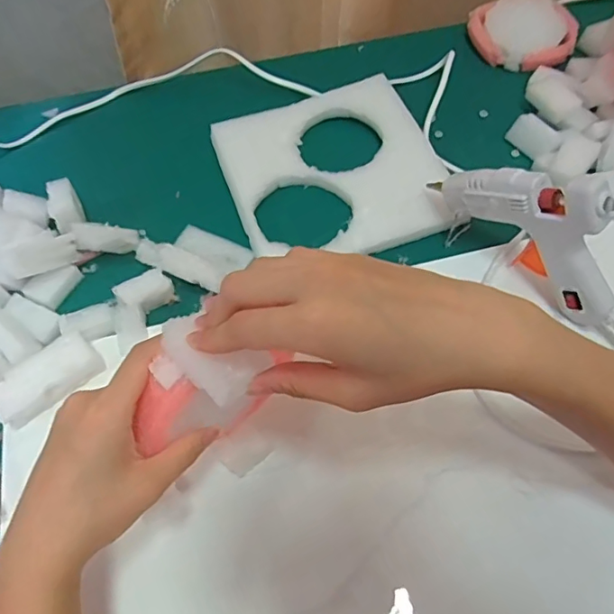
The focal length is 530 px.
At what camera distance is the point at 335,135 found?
1.608ft

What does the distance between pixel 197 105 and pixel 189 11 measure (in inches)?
5.77

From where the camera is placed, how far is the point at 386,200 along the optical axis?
0.448 m

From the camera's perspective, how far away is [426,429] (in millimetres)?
347

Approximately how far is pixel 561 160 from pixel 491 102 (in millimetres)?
108

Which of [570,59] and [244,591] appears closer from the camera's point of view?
[244,591]

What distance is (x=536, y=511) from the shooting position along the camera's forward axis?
323mm

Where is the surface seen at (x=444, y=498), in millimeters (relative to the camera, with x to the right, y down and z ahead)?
(86, 119, 331)

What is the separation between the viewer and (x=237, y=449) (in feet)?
1.124

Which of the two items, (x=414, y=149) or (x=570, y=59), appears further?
(x=570, y=59)

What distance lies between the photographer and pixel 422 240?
1.453 ft

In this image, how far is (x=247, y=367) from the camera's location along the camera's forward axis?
24.2 cm

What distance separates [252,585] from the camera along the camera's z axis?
30.8cm

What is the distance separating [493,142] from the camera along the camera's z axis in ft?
1.606

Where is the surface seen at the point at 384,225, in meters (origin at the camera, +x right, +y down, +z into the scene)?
(0.063, -0.066, 0.436)

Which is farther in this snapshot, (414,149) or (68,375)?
(414,149)

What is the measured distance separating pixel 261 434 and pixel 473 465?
137 millimetres

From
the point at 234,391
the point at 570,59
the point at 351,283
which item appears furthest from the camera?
the point at 570,59

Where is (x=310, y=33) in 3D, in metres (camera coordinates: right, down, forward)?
(0.004, -0.313, 0.613)

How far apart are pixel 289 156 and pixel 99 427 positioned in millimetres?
312

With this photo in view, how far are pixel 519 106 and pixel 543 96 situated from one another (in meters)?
0.022

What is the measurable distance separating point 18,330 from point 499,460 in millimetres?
351

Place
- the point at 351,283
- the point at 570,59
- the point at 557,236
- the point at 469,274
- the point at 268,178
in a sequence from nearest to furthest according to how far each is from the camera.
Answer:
the point at 351,283, the point at 557,236, the point at 469,274, the point at 268,178, the point at 570,59
